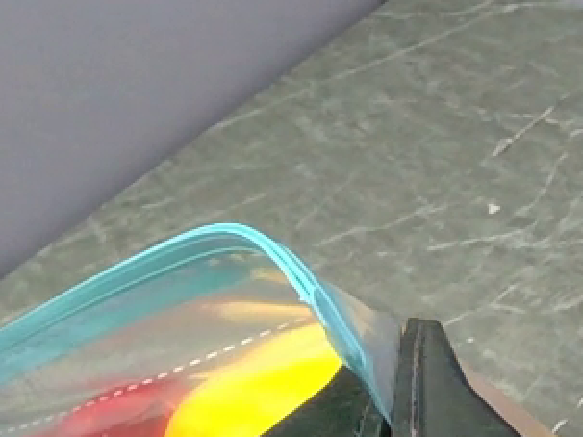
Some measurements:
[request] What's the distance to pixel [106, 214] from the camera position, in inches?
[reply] 34.6 in.
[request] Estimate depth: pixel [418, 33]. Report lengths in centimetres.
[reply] 91.9 cm.
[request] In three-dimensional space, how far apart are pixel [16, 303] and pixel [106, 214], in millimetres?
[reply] 119 mm.
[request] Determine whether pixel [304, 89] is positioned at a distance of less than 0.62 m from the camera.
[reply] No.
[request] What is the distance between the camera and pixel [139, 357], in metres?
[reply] 0.220 m.
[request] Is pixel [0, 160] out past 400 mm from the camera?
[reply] Yes.
